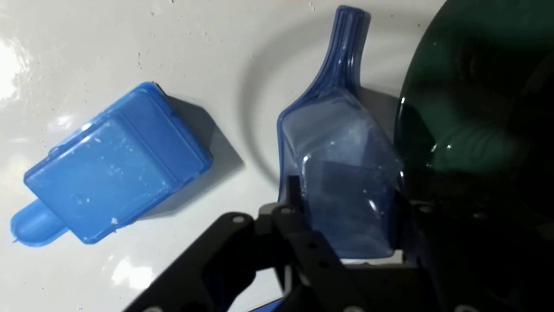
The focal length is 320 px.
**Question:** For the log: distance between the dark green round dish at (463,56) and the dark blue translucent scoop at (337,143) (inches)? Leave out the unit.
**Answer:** 4.1

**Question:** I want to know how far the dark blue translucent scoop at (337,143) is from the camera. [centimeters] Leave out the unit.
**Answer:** 14.9

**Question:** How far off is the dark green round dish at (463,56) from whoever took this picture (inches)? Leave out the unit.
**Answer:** 7.3

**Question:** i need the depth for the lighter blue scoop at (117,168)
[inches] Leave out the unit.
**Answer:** 5.8

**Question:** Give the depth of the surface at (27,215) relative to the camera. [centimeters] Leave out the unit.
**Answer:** 19.3

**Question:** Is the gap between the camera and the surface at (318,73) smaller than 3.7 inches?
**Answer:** No

